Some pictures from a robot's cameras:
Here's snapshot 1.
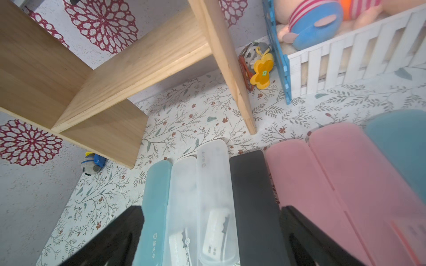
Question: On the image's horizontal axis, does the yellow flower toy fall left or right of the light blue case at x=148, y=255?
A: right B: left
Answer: A: right

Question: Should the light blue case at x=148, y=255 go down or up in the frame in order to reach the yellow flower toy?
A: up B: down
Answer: A: up

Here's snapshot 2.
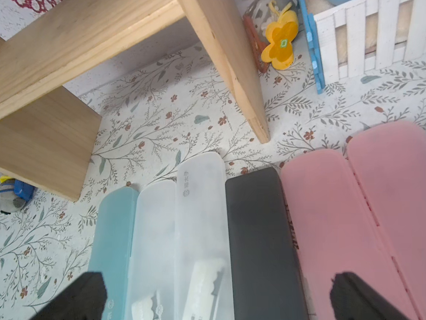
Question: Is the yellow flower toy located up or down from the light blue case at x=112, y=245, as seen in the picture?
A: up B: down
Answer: A: up

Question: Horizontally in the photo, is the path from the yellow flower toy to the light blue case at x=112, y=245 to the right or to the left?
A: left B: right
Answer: A: left

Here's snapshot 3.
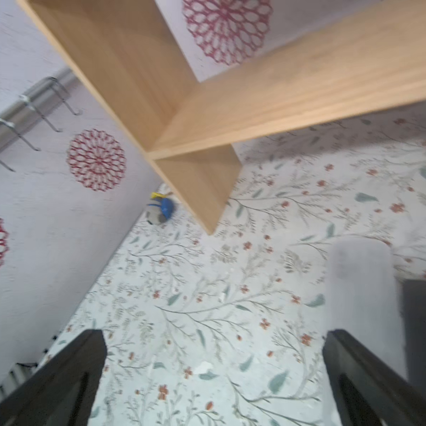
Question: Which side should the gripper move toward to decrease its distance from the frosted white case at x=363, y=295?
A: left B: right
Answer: B: right

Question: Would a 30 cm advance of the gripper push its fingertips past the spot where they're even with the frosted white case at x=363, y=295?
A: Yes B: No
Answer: A: Yes

